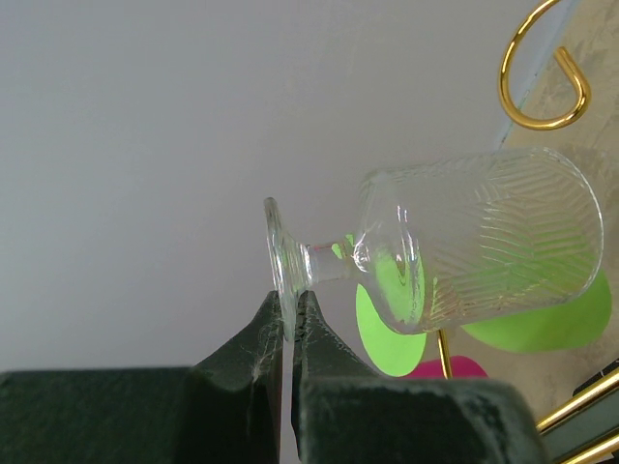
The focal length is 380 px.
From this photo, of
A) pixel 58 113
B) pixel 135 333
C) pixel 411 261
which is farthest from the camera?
pixel 135 333

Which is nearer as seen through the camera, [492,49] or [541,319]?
[541,319]

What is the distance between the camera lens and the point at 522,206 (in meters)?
0.132

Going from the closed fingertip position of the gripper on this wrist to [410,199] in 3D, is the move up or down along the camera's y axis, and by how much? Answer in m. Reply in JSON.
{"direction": "up", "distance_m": 0.038}

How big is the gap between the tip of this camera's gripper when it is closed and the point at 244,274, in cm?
40.6

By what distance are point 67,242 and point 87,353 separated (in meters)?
0.194

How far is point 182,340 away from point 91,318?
5.19 inches

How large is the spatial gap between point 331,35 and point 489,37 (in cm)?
19.6

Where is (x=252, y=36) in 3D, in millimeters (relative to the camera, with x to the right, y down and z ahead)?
(-62, -200, 375)

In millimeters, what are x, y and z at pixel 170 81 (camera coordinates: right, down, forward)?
(-145, -156, 378)

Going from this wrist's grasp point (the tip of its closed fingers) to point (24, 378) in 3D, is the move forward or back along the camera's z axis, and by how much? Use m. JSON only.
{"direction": "back", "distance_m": 0.116}

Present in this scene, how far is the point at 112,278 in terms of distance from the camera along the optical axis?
0.485m

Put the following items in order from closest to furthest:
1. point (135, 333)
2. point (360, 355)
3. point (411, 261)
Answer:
point (411, 261), point (135, 333), point (360, 355)

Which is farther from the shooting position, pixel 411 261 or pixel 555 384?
pixel 555 384

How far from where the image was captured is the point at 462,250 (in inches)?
5.16

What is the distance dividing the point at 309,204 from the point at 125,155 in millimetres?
227

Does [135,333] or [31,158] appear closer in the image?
[31,158]

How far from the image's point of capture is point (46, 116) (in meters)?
0.366

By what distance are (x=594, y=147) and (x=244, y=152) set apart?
0.386 metres

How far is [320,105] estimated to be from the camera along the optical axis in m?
0.434

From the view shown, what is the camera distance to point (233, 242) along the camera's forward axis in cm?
50.6

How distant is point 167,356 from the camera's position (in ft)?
1.929

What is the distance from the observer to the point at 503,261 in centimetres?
13.2

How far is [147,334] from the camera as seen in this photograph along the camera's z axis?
1.813 feet

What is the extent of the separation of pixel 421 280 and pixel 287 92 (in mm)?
339

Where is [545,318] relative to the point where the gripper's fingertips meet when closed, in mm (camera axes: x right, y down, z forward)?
(163, 31, 101)

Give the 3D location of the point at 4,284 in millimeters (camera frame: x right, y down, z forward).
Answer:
(-377, 60, 452)
